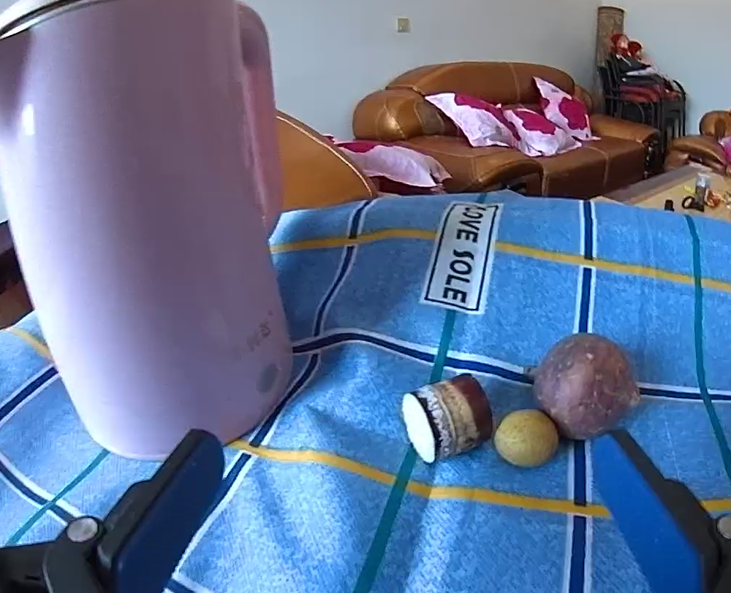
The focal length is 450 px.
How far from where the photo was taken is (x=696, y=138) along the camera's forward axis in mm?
2491

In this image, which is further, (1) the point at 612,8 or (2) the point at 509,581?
(1) the point at 612,8

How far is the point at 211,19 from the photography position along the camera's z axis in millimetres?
146

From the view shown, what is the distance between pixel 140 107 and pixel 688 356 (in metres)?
0.296

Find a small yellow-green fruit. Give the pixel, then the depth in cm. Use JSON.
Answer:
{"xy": [525, 437], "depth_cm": 17.0}

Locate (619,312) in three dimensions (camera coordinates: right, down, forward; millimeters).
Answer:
(147, 9, 231)

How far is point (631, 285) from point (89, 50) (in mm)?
293

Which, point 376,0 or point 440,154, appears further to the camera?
point 376,0

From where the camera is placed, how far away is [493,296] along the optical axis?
9.84 inches

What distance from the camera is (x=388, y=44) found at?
2.244 meters

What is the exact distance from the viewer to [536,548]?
0.457 feet

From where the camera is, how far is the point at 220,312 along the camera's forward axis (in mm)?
189

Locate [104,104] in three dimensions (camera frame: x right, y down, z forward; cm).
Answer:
(-9.3, -6.7, 12.7)

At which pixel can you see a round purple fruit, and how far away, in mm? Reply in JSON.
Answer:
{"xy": [585, 385], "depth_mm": 166}

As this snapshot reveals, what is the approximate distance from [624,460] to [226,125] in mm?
185

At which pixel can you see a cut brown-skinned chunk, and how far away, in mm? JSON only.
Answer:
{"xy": [449, 418], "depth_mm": 177}

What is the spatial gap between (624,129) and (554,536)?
3342mm

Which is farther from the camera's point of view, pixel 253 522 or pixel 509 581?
pixel 253 522

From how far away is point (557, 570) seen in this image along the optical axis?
0.426 feet

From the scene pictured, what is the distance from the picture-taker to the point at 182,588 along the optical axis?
13.3cm
